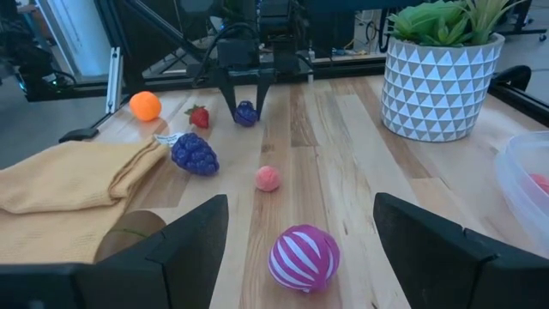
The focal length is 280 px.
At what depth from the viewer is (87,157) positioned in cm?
38.8

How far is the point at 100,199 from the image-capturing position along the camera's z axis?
1.001 ft

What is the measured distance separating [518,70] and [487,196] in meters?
0.342

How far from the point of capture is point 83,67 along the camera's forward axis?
124.86 inches

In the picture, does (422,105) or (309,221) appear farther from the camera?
(422,105)

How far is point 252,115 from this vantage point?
1.520ft

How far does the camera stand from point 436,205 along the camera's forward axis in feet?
0.928

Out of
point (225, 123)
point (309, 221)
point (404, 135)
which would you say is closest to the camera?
point (309, 221)

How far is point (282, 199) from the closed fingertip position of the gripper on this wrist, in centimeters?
20.4

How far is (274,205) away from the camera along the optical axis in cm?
30.4

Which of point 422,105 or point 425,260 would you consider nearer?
point 425,260

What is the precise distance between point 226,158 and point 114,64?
1.310ft

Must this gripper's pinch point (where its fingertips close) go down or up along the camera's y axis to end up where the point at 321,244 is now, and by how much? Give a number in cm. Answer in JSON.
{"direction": "down", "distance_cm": 4.4}

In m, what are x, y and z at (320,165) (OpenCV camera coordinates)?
(0.058, 0.011, 0.359)

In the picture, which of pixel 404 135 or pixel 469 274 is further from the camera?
pixel 404 135

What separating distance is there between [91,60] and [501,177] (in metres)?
3.865

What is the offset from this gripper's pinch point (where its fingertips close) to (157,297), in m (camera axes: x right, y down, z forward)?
(-0.034, 0.010, -0.054)

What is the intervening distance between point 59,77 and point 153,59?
267mm

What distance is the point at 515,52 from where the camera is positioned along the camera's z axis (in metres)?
3.163

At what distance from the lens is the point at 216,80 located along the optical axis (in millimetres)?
451

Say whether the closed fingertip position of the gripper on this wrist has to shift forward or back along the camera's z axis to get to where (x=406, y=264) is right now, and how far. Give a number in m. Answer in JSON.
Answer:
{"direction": "back", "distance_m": 0.025}

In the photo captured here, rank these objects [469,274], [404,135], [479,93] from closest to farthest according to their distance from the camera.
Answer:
[469,274]
[479,93]
[404,135]

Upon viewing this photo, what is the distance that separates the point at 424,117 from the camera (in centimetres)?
36.1

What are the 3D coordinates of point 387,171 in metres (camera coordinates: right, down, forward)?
(0.135, 0.017, 0.337)

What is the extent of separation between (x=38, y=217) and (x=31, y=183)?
0.214 ft

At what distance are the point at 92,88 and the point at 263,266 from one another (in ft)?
2.207

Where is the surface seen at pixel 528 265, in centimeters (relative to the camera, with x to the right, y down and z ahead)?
(4.8, 2.1, 5.2)
